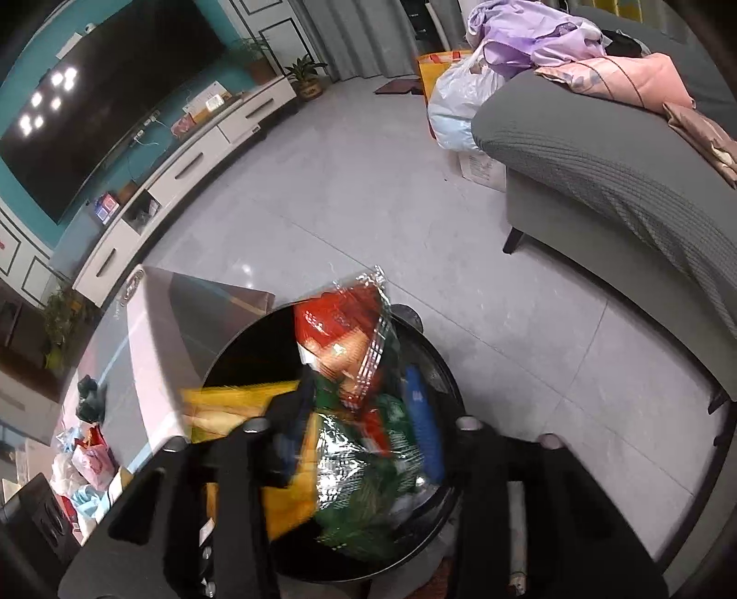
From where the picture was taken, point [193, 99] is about 1331 millimeters away.
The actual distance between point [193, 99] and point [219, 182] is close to 722 millimeters.
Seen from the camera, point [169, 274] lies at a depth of 498 millimeters.
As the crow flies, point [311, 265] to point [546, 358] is 686 millimeters.
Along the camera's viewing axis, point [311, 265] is 853 millimeters out.
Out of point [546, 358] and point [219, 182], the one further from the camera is point [219, 182].
